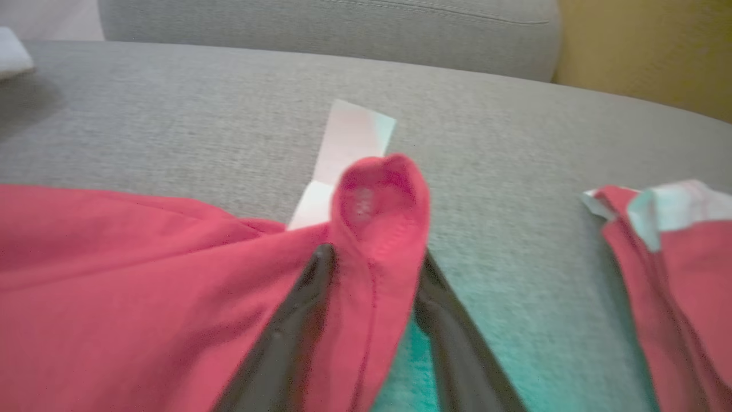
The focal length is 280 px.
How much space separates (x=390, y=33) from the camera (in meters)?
0.296

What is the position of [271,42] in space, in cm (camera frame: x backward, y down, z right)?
(-30.2, -20.3, -10.2)

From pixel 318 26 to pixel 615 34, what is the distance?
34.3cm

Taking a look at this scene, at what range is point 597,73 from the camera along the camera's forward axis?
0.340 m

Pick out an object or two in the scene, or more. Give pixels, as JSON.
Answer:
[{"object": "white tag", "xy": [348, 149]}]

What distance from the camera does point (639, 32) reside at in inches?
11.47

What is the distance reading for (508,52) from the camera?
0.313 m

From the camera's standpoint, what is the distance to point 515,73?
1.089 feet

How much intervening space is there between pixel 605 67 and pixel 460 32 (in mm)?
194

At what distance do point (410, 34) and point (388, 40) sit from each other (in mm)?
24

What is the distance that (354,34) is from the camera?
0.296 m

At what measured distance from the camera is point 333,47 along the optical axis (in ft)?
0.995

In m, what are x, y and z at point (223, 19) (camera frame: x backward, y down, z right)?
(-0.286, -0.219, -0.148)

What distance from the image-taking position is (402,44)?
303 mm
